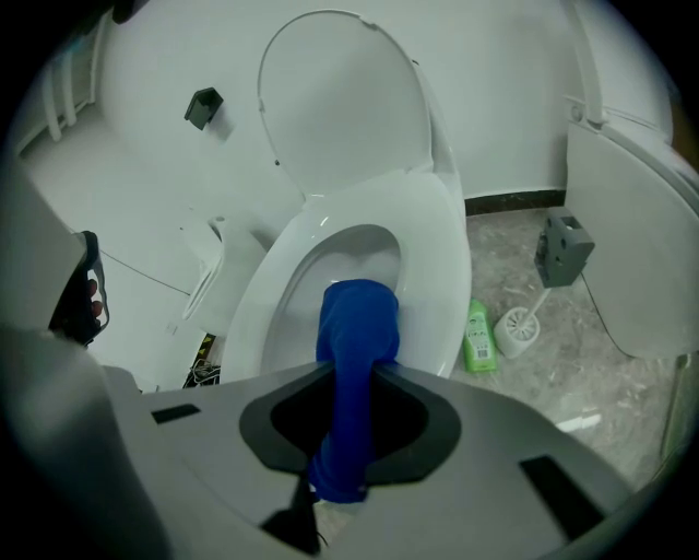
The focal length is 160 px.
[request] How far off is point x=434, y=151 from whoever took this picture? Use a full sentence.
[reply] The depth of point x=434, y=151 is 9.1 inches.
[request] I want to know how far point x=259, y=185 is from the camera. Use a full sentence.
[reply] Point x=259, y=185 has a depth from the camera of 30.6 inches.
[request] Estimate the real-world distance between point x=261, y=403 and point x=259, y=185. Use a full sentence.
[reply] Measured in 3D, the distance from point x=261, y=403 to point x=259, y=185 is 41.4 inches.
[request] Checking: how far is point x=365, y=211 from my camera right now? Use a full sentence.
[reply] The range from the camera to point x=365, y=211 is 10.9 inches.
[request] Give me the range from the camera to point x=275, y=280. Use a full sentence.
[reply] Looking through the camera, point x=275, y=280 is about 11.6 inches away.
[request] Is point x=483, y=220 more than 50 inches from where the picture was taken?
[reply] no
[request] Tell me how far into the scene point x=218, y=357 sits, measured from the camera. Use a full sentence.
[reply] From the viewpoint of this photo, point x=218, y=357 is 39.3 inches away.
